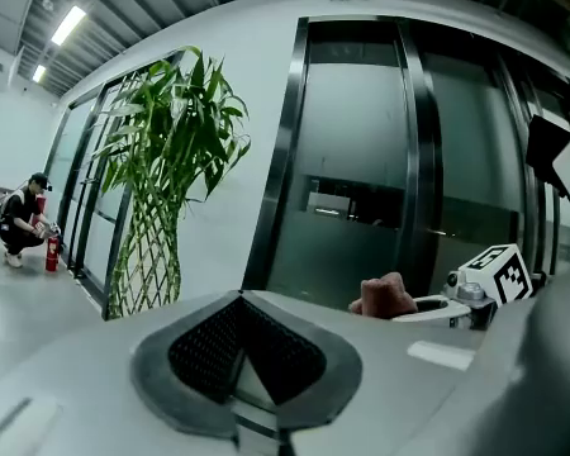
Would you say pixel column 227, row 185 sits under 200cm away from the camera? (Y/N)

Y.

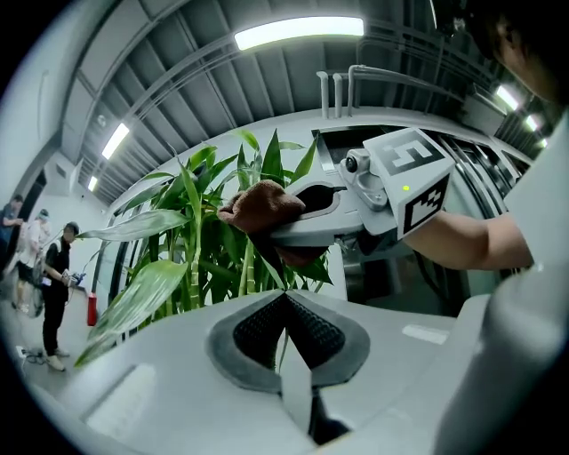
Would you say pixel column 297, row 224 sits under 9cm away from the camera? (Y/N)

N.

